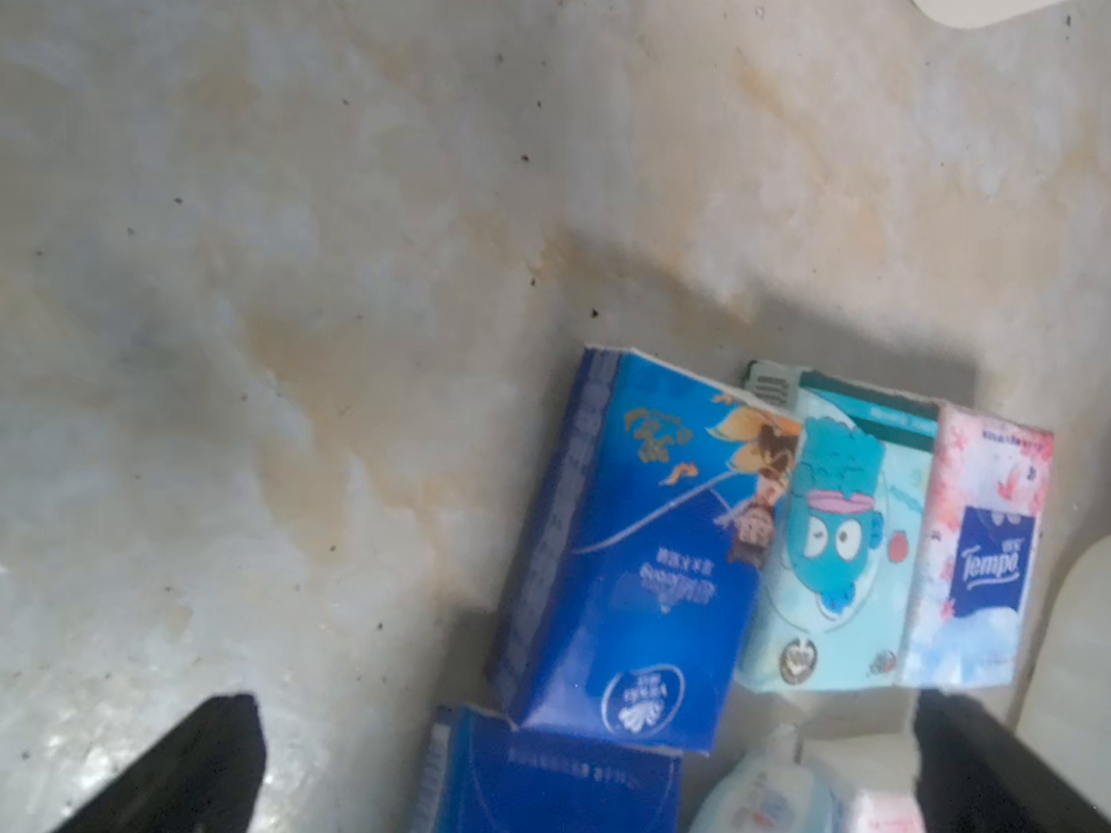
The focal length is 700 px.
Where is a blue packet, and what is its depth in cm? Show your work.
Location: (670, 468)
Edge pixels: (529, 524), (756, 591)
Span in the image = sqrt((756 - 529)^2 + (591 - 524)^2) = 237 px
Actual span: about 5.3 cm
Depth = focal length * actual span / span in the image = 700 * 5.3 / 237 = 15.7 cm
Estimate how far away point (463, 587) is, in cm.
15.8
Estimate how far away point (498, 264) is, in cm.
15.7
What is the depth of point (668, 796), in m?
0.15
